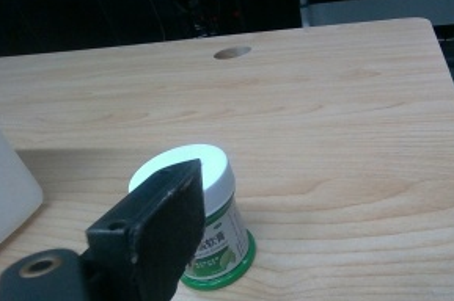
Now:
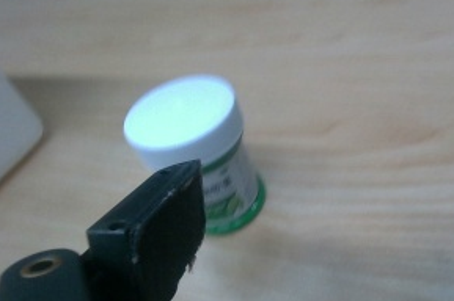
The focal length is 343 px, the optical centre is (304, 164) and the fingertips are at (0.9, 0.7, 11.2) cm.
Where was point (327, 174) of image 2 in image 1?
[312, 228]
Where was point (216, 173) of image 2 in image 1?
[210, 228]
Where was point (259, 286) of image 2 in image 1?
out of view
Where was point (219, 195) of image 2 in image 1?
[212, 249]
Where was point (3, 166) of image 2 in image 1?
[3, 233]
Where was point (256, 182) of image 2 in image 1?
[247, 239]
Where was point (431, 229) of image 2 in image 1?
[410, 273]
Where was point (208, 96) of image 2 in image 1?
[204, 159]
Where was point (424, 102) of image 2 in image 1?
[397, 161]
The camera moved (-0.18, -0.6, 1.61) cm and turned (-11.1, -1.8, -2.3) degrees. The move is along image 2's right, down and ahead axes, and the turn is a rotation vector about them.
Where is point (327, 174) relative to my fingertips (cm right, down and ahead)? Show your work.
Same point in image 1: (312, 228)
Lens distortion: small
With the camera's turn undone = (312, 228) rotated by (11.1, 1.8, 2.3) degrees = (321, 161)
Parallax in y = 161 − 174 = -13 px
Pixels from centre = 161 − 164 = -3 px
Depth = (focal length × move down − pixels from centre × move ahead) ÷ parallax = (343 × (-0.6) − (-3) × 1.61) ÷ (-13) = (-205.8 − (-4.83)) ÷ (-13) = -200.97 ÷ (-13) = 15.5 cm
Right of the camera = (x − centre x) × depth ÷ focal length = (327 − 304) × 15.5 ÷ 343 = 1.0 cm
Down from the camera = (y − centre y) × depth ÷ focal length = (174 − 164) × 15.5 ÷ 343 = 0.5 cm
From the fingertips = (right, down, depth) − fingertips = (1.0, 0.5, 15.5) − (0.9, 0.7, 11.2) = (0.1, -0.2, 4.3) cm
Would closing now pinch that exact spot? no
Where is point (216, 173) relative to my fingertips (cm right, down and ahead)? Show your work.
Same point in image 1: (210, 228)
Lens distortion: small
With the camera's turn undone = (210, 228) rotated by (11.1, 1.8, 2.3) degrees = (222, 157)
Parallax in y = 157 − 173 = -16 px
Pixels from centre = 157 − 164 = -7 px
Depth = (focal length × move down − pixels from centre × move ahead) ÷ parallax = (343 × (-0.6) − (-7) × 1.61) ÷ (-16) = (-205.8 − (-11.27)) ÷ (-16) = -194.53 ÷ (-16) = 12.2 cm
Right of the camera = (x − centre x) × depth ÷ focal length = (216 − 304) × 12.2 ÷ 343 = -3.1 cm
Down from the camera = (y − centre y) × depth ÷ focal length = (173 − 164) × 12.2 ÷ 343 = 0.3 cm
From the fingertips = (right, down, depth) − fingertips = (-3.1, 0.3, 12.2) − (0.9, 0.7, 11.2) = (-4.0, -0.4, 1.0) cm
Would closing now pinch that exact spot? maybe
